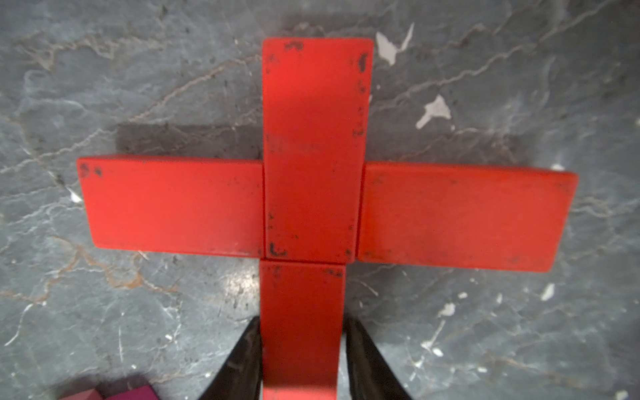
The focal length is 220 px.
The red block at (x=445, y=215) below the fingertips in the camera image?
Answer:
No.
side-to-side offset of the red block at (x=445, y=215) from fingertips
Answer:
4.1 centimetres right.
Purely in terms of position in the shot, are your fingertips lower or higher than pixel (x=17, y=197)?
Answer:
Lower.
